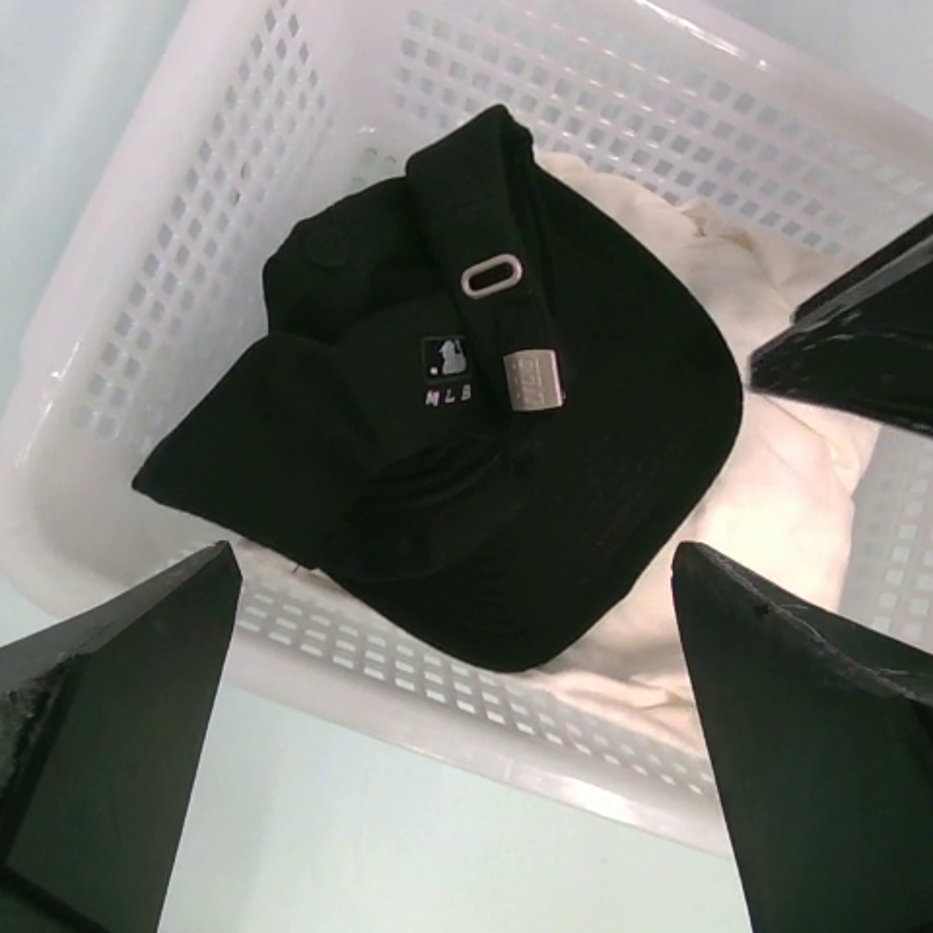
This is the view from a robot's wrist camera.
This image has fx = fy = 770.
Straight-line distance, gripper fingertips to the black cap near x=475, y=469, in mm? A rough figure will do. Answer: 104
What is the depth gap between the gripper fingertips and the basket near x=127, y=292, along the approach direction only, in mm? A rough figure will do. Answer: 105
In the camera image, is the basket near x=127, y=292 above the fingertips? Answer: Yes
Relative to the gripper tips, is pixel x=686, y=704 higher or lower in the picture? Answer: Lower
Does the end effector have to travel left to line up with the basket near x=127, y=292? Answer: Yes
